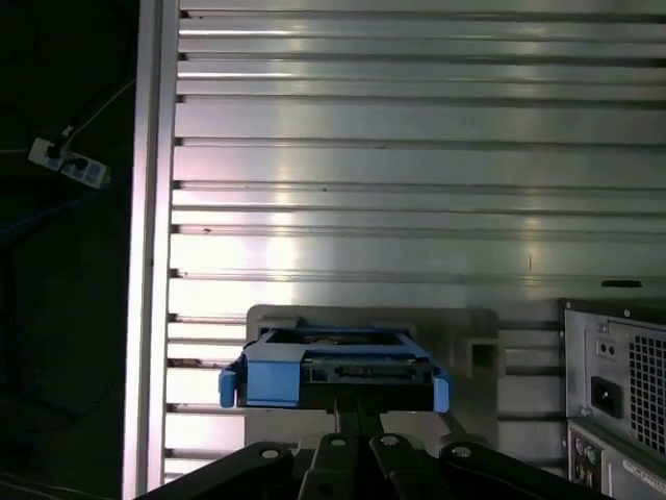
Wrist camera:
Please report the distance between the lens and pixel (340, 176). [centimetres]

37.2

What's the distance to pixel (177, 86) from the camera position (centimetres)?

37.7

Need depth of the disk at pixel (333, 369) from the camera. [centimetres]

21.0

